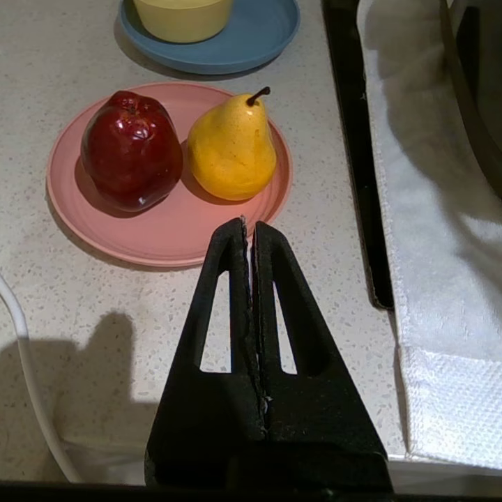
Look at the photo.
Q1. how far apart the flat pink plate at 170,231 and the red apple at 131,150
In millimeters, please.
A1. 72 mm

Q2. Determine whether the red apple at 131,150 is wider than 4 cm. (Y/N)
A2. Y

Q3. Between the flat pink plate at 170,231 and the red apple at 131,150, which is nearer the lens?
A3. The red apple

